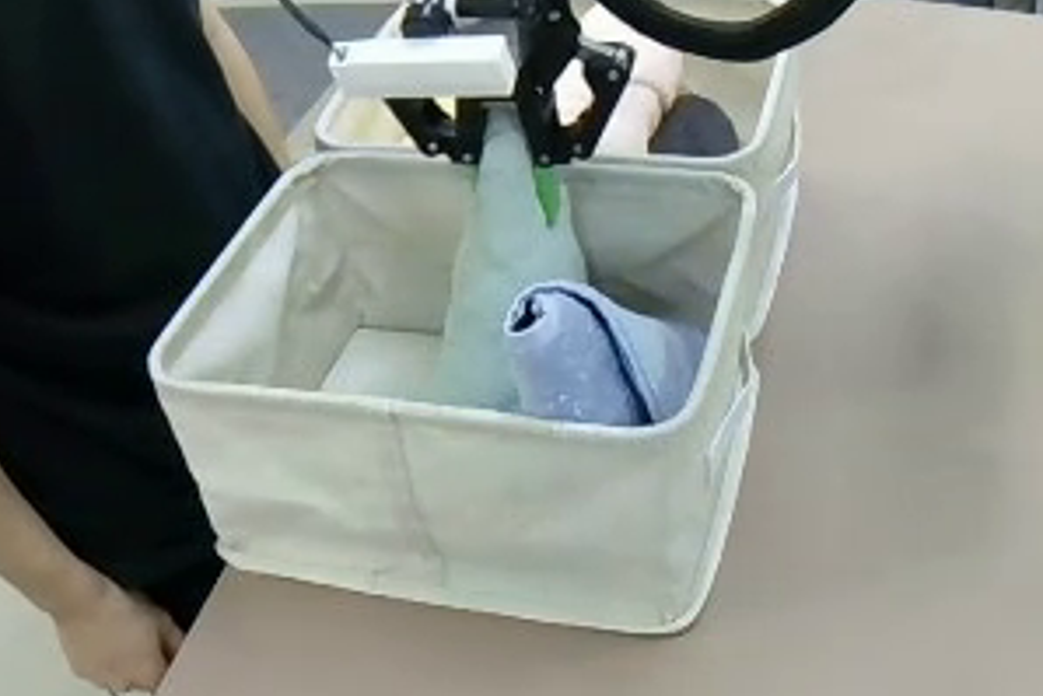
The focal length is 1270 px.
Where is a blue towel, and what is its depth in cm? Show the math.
Pixel: (596, 361)
Opposite edges: (588, 423), (612, 303)
Size in pixels = √((612 − 588)² + (423 − 303)²) = 122 px
Actual size ≈ 5.6 cm
Distance = focal length × actual size ÷ size in pixels = 1270 × 5.6 ÷ 122 = 58.3 cm
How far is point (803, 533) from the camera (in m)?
0.682
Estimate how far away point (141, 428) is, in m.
0.838
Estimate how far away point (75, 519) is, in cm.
86.9
